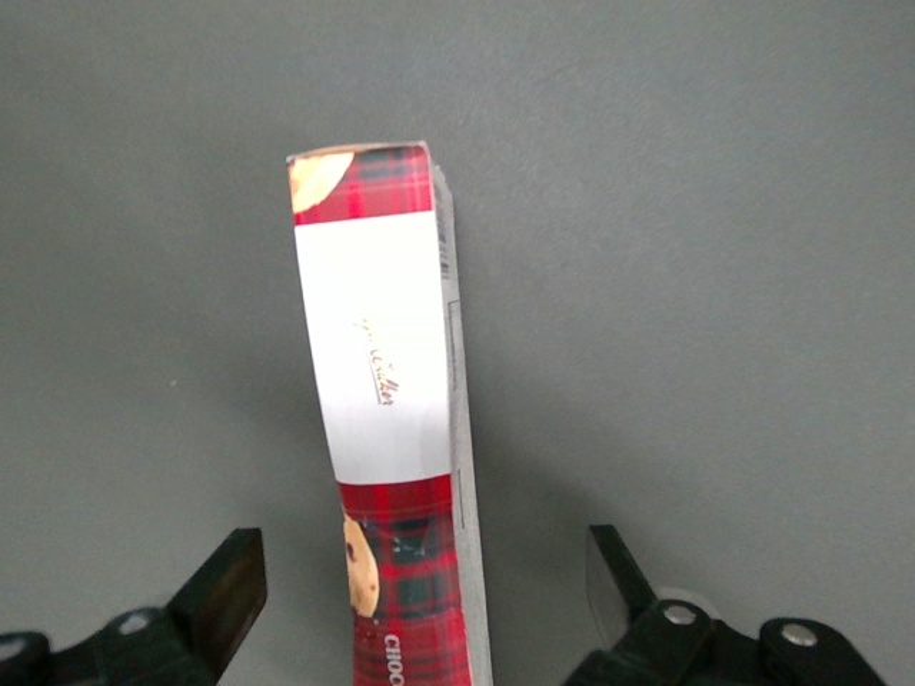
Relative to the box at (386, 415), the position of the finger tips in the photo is lower.
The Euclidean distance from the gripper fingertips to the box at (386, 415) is 3.8 centimetres.
